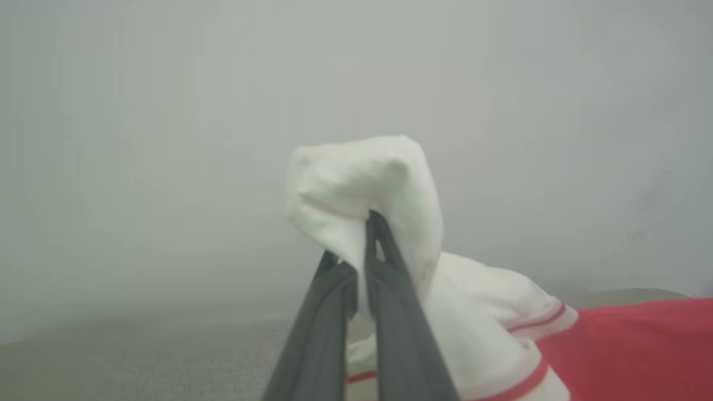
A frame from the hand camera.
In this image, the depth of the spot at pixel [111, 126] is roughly 44 centimeters.
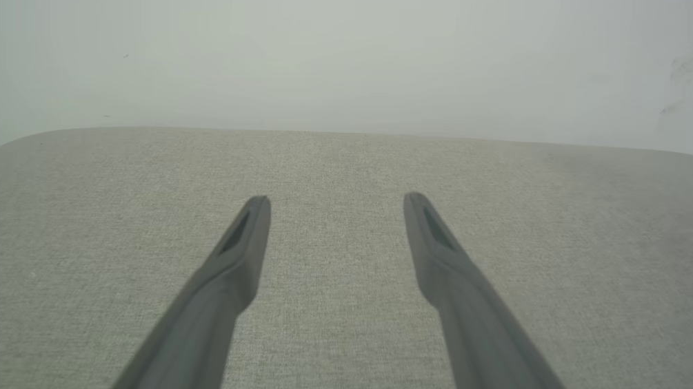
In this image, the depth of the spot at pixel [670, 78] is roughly 64 centimeters.
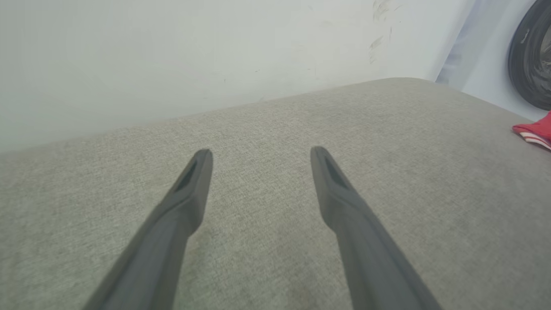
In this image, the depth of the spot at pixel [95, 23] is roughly 30 centimeters.
